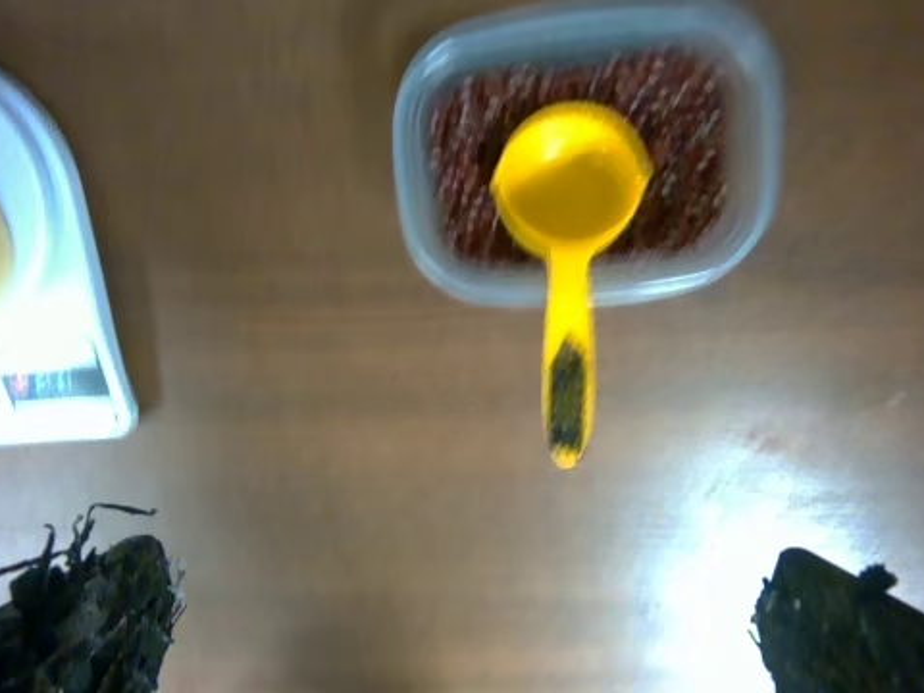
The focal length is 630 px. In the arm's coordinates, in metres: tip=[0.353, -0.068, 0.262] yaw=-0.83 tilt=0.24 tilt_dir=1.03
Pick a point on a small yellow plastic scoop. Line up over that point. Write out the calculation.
Small yellow plastic scoop: pixel (570, 176)
Going straight down, the gripper lands at: (510, 316)
Gap right in the image ~ 0.029 m
Gap up in the image ~ 0.074 m
Image right, in the arm's axes = (cos(yaw), sin(yaw)) = (cos(-0.83), sin(-0.83)) = (0.675, -0.738)
Image up, in the arm's axes = (-sin(yaw), cos(yaw)) = (0.738, 0.675)
Move = gap right * image right + gap up * image up = 0.029 * (0.675, -0.738) + 0.074 * (0.738, 0.675) = (0.074, 0.029) m
New position = tip + move = (0.353, -0.068) + (0.074, 0.029) = (0.427, -0.039) m
Length of the move = sqrt(0.074**2 + 0.029**2) = 0.079 m
Lined up already (within 0.02 m)? 0.079 >= 0.02, so no
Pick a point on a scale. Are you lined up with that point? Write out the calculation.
Scale: pixel (20, 384)
Going straight down, the gripper lands at: (510, 316)
Gap right in the image ~ -0.295 m
Gap up in the image ~ -0.044 m
Image right, in the arm's axes = (cos(yaw), sin(yaw)) = (cos(-0.83), sin(-0.83)) = (0.675, -0.738)
Image up, in the arm's axes = (-sin(yaw), cos(yaw)) = (0.738, 0.675)
Move = gap right * image right + gap up * image up = -0.295 * (0.675, -0.738) + (-0.044) * (0.738, 0.675) = (-0.232, 0.188) m
New position = tip + move = (0.353, -0.068) + (-0.232, 0.188) = (0.121, 0.120) m
Length of the move = sqrt((-0.232)**2 + 0.188**2) = 0.299 m
Lined up (within 0.02 m)? 0.299 >= 0.02, so no
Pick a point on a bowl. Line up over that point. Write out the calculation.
Bowl: pixel (549, 35)
Going straight down, the gripper lands at: (510, 316)
Gap right in the image ~ 0.017 m
Gap up in the image ~ 0.130 m
Image right, in the arm's axes = (cos(yaw), sin(yaw)) = (cos(-0.83), sin(-0.83)) = (0.675, -0.738)
Image up, in the arm's axes = (-sin(yaw), cos(yaw)) = (0.738, 0.675)
Move = gap right * image right + gap up * image up = 0.017 * (0.675, -0.738) + 0.130 * (0.738, 0.675) = (0.107, 0.075) m
New position = tip + move = (0.353, -0.068) + (0.107, 0.075) = (0.460, 0.007) m
Length of the move = sqrt(0.107**2 + 0.075**2) = 0.131 m
Lined up already (within 0.02 m)? 0.131 >= 0.02, so no
